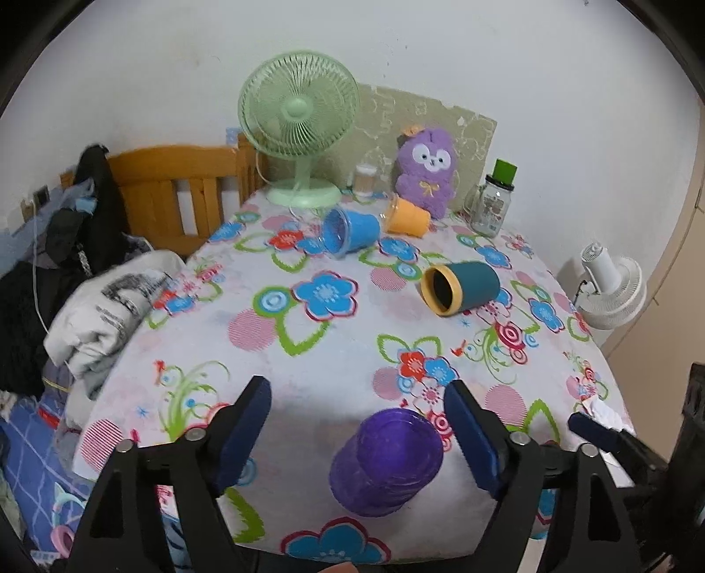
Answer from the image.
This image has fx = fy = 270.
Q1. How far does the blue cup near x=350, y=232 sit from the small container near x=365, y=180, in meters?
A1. 0.311 m.

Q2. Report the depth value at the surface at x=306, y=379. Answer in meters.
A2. 0.248 m.

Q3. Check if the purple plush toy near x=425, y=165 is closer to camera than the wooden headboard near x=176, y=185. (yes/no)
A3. Yes.

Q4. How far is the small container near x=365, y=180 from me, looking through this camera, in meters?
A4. 0.604 m.

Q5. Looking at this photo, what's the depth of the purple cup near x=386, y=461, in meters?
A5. 0.126 m.

